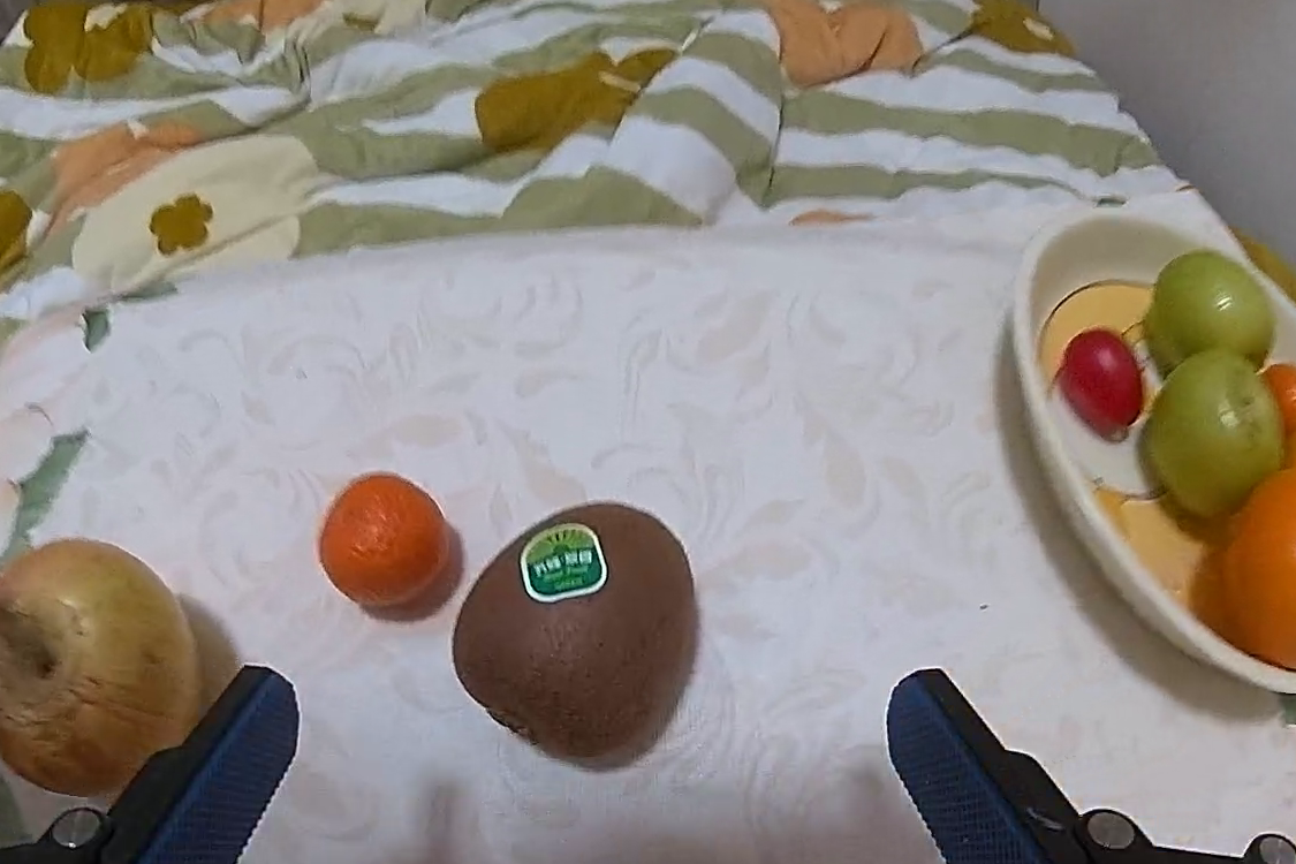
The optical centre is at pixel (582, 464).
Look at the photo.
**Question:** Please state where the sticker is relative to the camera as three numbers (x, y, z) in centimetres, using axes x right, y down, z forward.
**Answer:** (-0.5, 1.9, 15.5)

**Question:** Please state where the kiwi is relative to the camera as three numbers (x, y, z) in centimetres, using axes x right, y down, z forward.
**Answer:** (-0.3, 3.3, 14.8)

